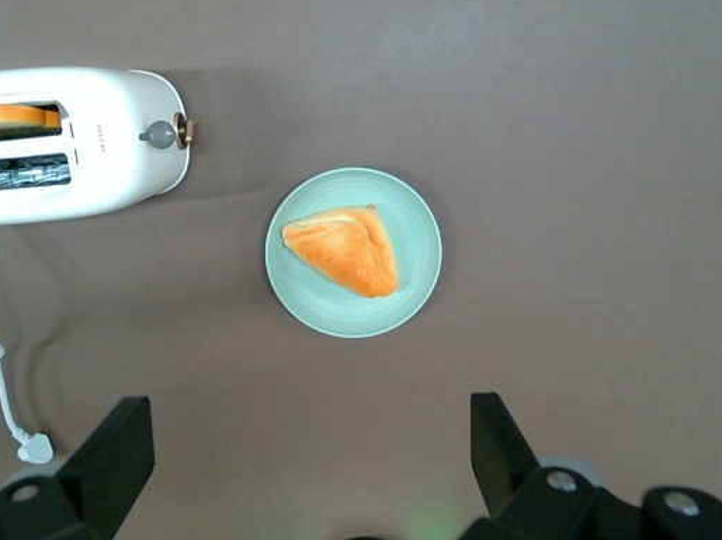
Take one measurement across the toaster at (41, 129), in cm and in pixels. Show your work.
Actual size ≈ 12.5 cm
Edge pixels: (37, 69), (47, 219)
Size in the image = √((47 - 37)² + (219 - 69)²) = 150 px
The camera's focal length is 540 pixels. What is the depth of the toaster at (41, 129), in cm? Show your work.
Depth = focal length · actual size / size in the image = 540 · 12.5 / 150 = 45.0 cm
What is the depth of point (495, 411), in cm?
12.6
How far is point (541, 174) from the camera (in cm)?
62.0
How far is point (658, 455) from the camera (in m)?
0.68
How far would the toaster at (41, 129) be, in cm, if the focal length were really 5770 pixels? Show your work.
Depth = focal length · actual size / size in the image = 5770 · 12.5 / 150 = 480.8 cm
